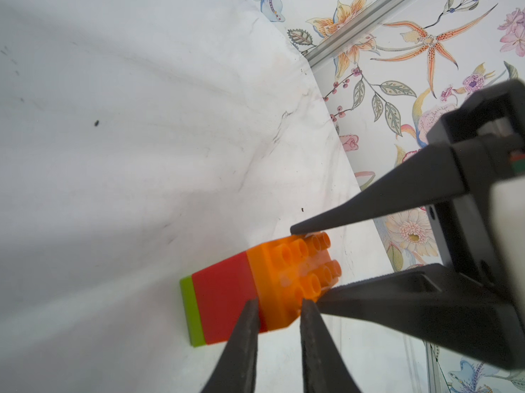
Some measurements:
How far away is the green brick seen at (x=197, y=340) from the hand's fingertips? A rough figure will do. 49 mm
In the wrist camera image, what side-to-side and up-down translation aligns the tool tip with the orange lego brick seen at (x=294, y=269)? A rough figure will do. right by 6 mm, up by 11 mm
